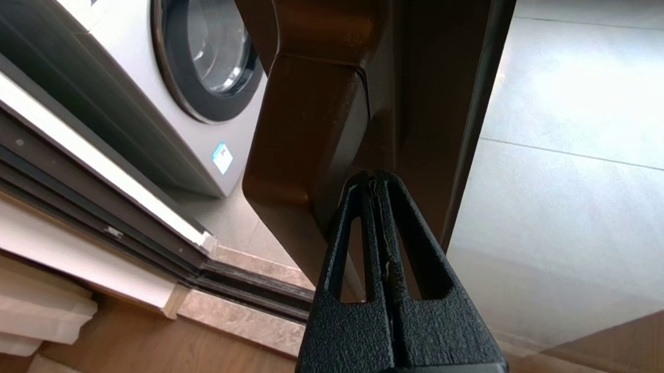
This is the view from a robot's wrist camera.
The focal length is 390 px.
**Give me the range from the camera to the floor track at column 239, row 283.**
The camera is 126.0 cm from the floor track at column 239, row 283.

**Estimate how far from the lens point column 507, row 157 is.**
126.1 cm from the camera.

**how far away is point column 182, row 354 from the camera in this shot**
It's about 117.7 cm away.

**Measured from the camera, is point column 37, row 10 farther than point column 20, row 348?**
Nope.

